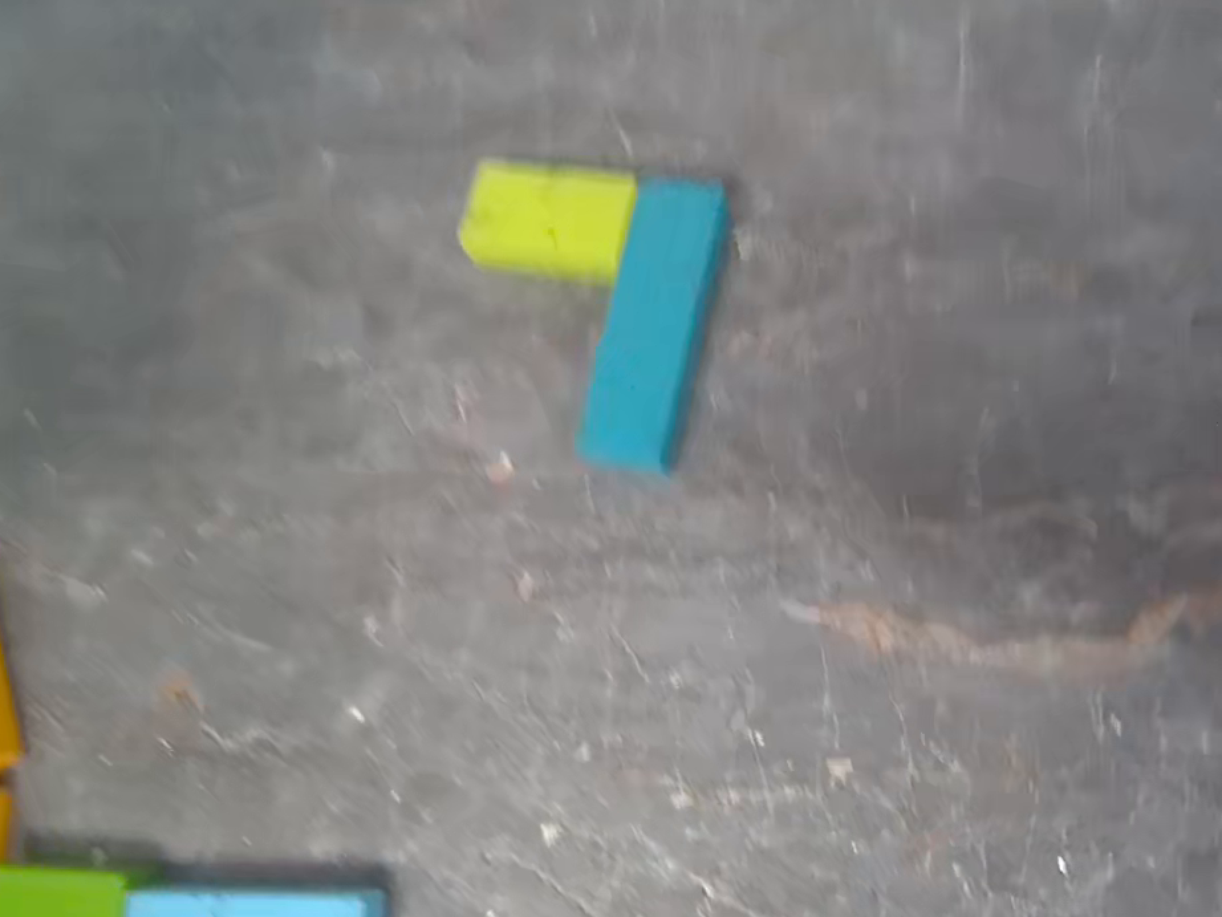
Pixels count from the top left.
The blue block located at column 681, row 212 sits 29.2 centimeters from the camera.
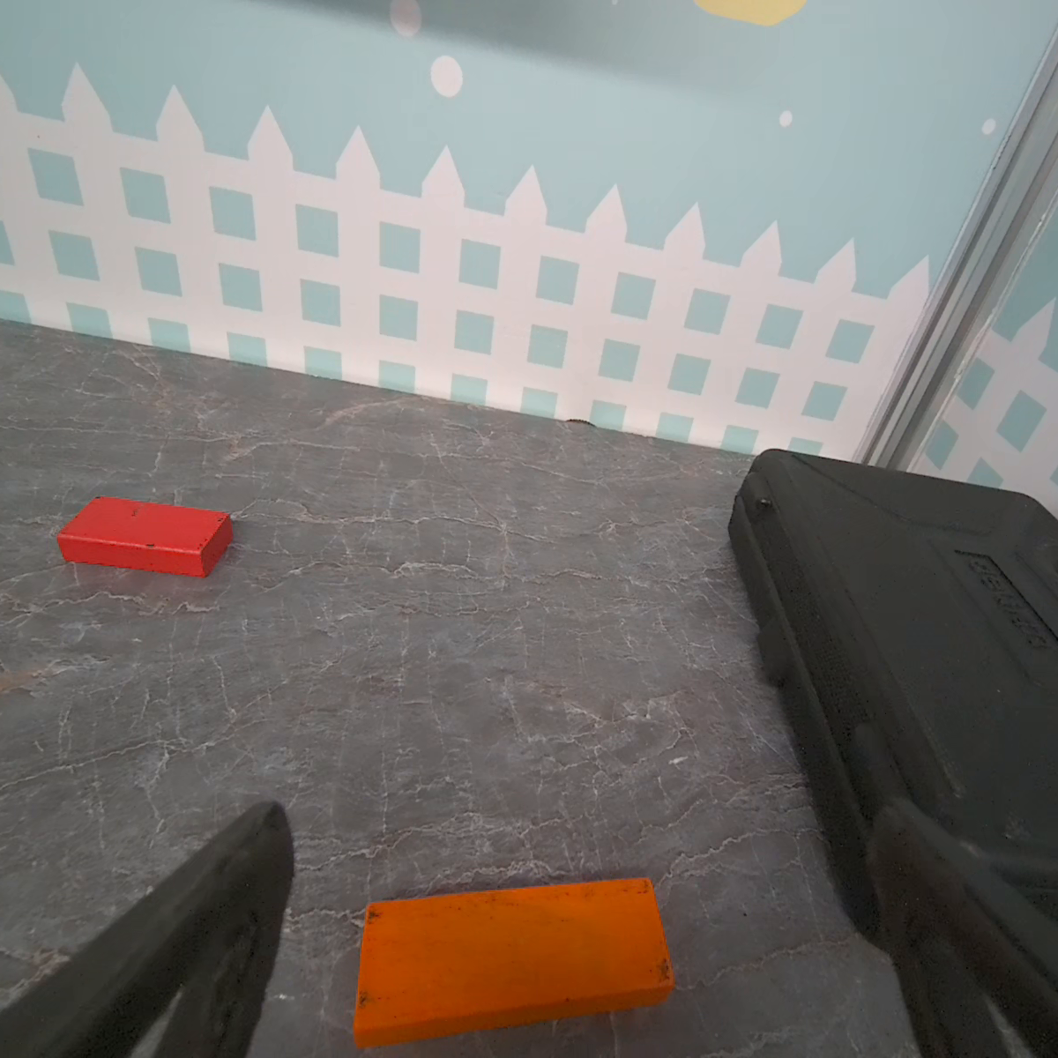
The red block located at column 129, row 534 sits 26.9 centimeters from the camera.
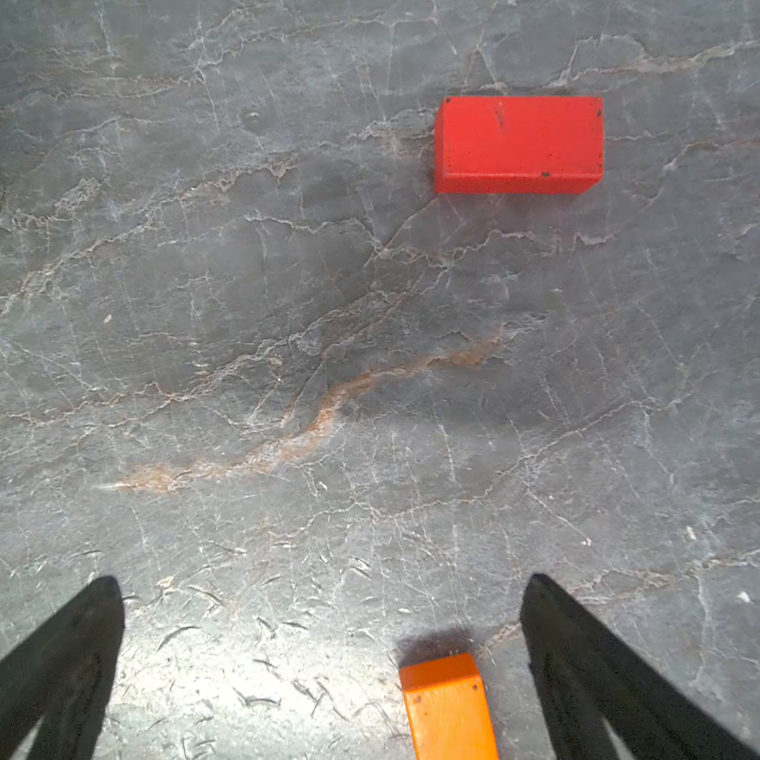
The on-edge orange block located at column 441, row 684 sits 15.5 centimeters from the camera.
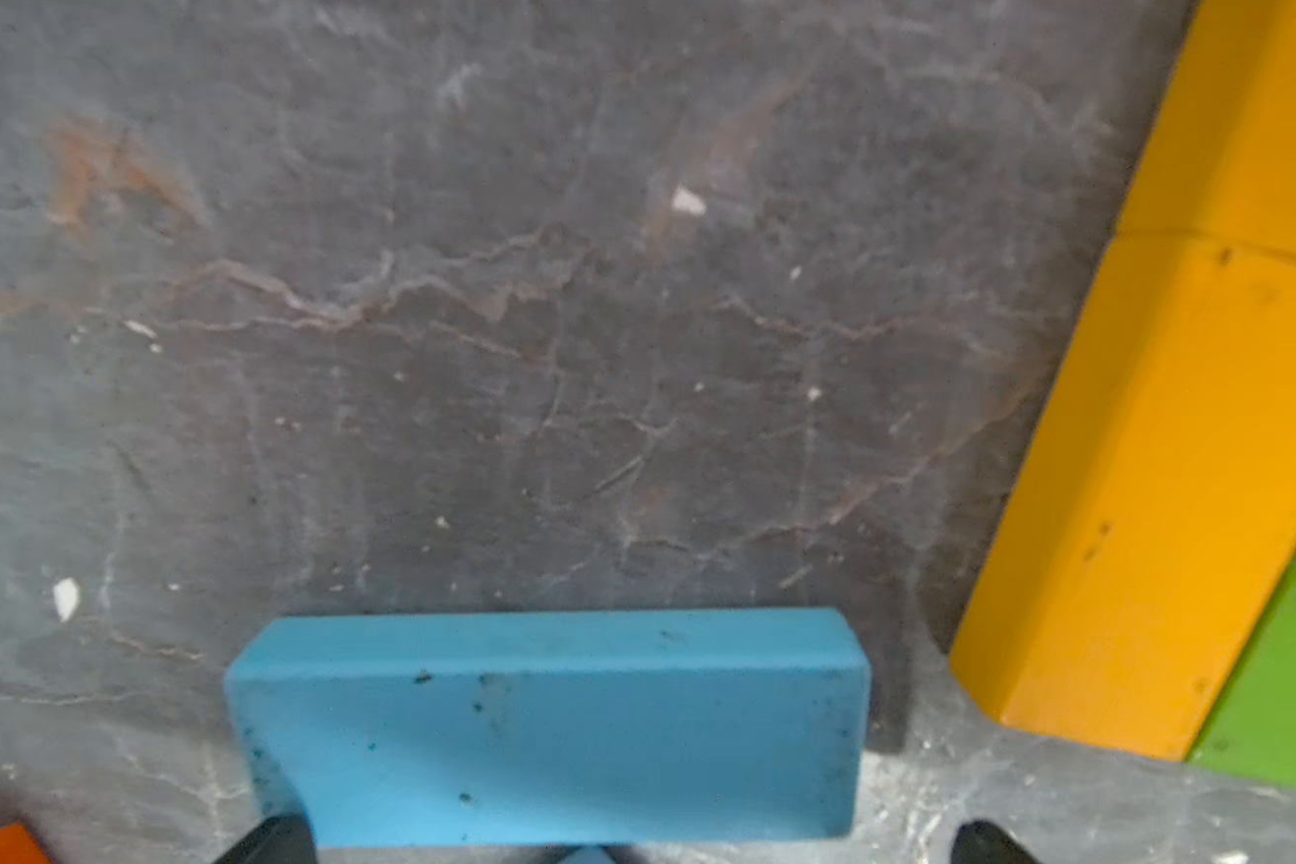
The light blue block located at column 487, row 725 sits 9.0 centimeters from the camera.
